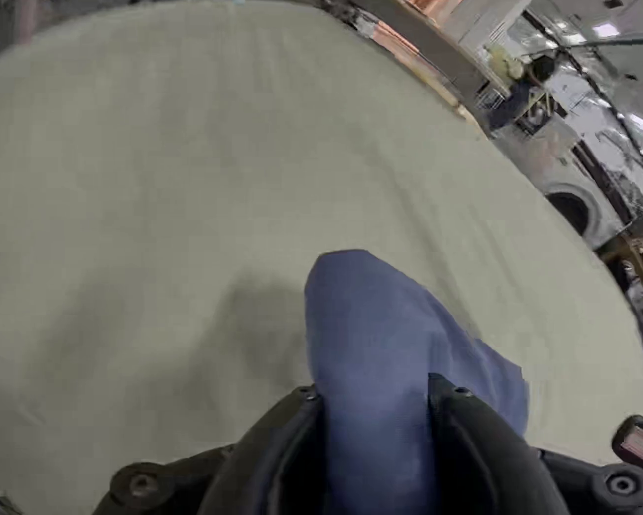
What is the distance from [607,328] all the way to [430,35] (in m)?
1.07

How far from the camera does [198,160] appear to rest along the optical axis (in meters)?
0.20

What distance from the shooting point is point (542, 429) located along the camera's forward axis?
0.19m

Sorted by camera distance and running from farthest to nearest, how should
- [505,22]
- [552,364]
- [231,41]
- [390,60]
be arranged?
[505,22]
[390,60]
[231,41]
[552,364]

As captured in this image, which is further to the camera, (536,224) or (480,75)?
(480,75)

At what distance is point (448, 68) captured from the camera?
839mm

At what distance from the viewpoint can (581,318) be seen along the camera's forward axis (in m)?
0.37

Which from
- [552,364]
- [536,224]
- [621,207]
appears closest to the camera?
[552,364]

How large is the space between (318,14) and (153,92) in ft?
2.50

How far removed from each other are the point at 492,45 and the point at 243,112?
739.2 cm

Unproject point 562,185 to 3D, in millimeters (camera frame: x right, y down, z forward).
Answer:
(1103, -344, 953)

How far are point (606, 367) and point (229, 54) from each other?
2.758 feet

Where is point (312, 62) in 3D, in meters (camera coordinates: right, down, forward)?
(-0.028, -0.311, 0.387)

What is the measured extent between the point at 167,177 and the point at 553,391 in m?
0.44

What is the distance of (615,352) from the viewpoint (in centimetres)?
39.3

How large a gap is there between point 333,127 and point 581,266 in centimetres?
78.1

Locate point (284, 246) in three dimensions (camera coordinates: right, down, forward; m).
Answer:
(-0.026, -0.007, 0.195)

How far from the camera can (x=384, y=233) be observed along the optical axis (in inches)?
9.63

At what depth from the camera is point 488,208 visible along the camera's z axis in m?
0.40

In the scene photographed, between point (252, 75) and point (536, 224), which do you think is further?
point (536, 224)

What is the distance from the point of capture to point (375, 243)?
234mm

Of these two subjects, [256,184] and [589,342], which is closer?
[256,184]

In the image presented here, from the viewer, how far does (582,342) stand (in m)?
0.33
